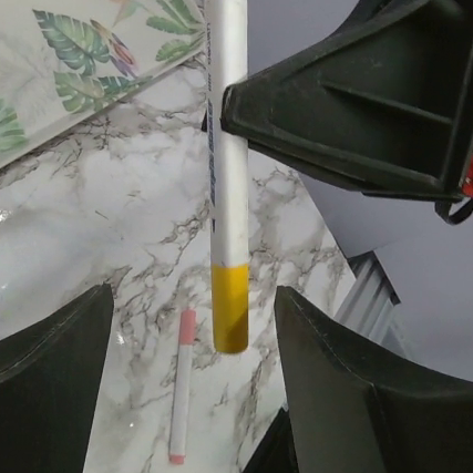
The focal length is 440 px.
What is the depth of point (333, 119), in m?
0.14
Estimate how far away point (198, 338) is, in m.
0.39
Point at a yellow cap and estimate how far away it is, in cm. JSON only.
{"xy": [229, 281], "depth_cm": 13.8}
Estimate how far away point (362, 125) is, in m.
0.15
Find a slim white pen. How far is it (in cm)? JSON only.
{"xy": [181, 403], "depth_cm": 35.8}
